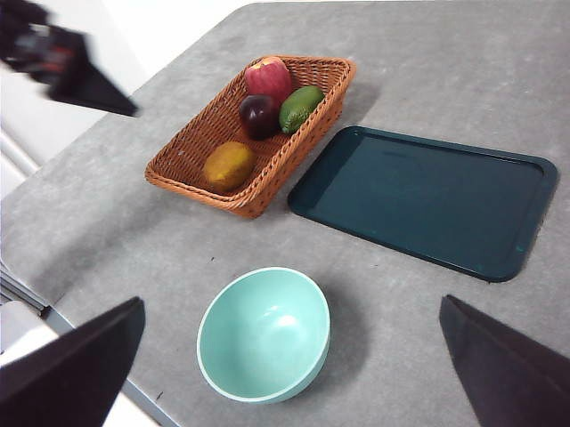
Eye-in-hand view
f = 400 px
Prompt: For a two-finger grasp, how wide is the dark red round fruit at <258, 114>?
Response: 0.054 meters

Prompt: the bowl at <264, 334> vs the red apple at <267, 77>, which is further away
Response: The red apple

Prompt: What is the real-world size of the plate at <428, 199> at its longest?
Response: 0.268 meters

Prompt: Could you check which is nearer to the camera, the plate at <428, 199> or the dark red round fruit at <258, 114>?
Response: The plate

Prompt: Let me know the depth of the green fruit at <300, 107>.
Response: 0.535 meters

